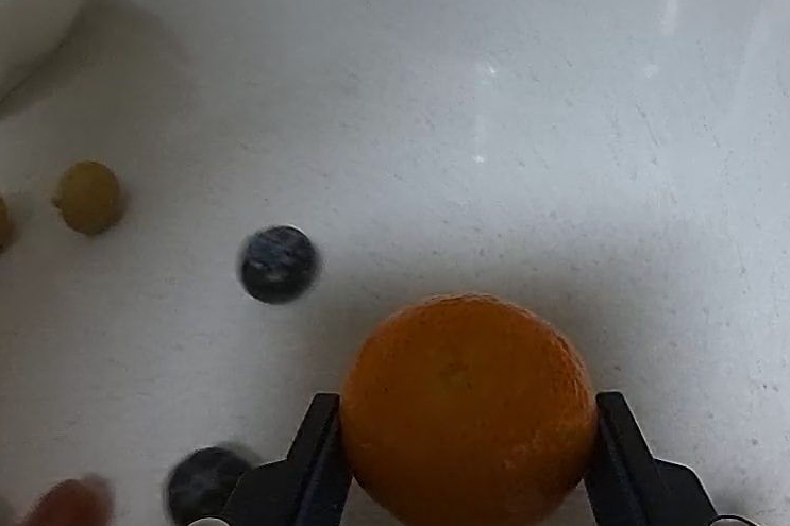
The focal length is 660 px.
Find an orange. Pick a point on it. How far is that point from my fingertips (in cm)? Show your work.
Where the fingertips would meet: pixel (472, 412), depth: about 12.9 cm
Orange: pixel (467, 416), depth: about 9.3 cm
Forward = object depth - fingertip depth = 9.3 - 12.9 = -3.6 cm
Right of the fingertips: about -0.1 cm
Down from the fingertips: about -1.0 cm
Total distance = sqrt(forward^2 + right^2 + down^2) = sqrt((-3.6)^2 + (-0.1)^2 + (-1.0)^2) = 3.7 cm
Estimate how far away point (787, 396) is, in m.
0.148
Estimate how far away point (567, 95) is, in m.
0.232
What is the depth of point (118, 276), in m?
0.178
